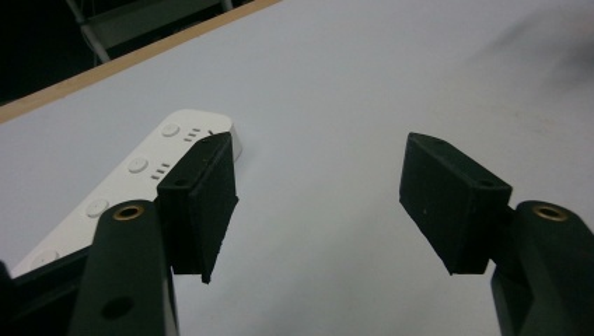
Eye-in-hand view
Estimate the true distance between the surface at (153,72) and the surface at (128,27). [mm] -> 1649 millimetres
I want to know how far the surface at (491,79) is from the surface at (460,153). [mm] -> 282 millimetres
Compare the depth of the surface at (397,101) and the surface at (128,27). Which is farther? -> the surface at (128,27)
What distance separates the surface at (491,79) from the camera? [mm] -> 313 millimetres
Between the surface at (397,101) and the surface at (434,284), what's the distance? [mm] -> 186 millimetres
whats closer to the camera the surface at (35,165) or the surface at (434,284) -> the surface at (434,284)
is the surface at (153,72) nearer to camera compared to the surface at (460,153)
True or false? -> false
